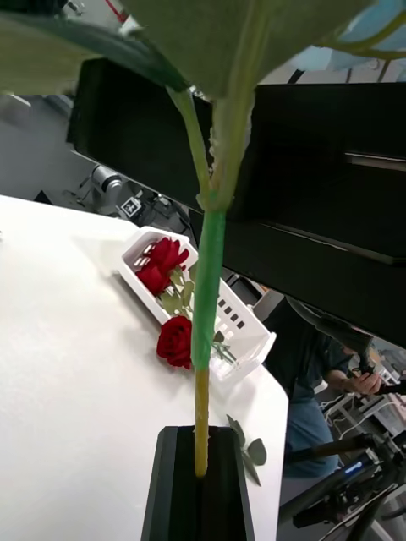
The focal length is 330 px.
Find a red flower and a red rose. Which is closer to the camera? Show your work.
Red flower: at (164, 256), depth ≈ 73.0 cm
Red rose: at (175, 339), depth ≈ 57.8 cm
Comparison: 57.8 < 73.0
Closer: red rose
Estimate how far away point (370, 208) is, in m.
0.088
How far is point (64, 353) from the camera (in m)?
0.439
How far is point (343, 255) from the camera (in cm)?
9.6
